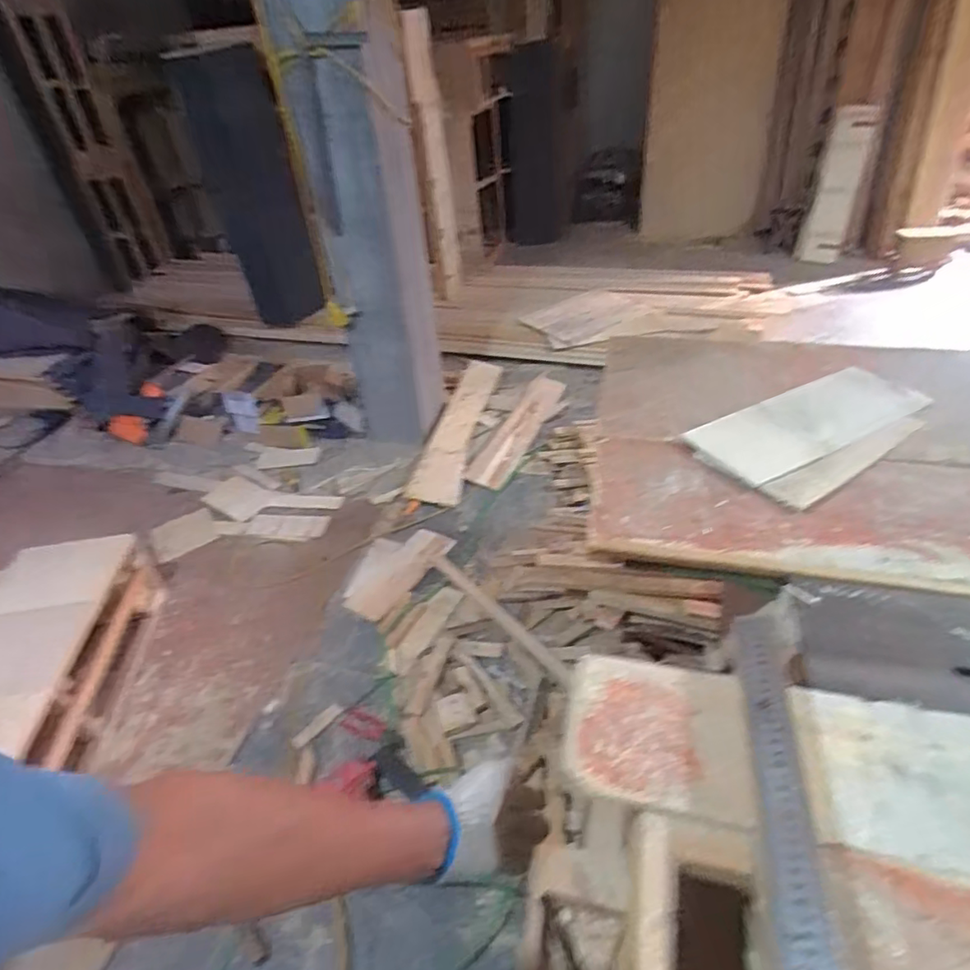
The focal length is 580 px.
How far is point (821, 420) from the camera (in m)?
0.893
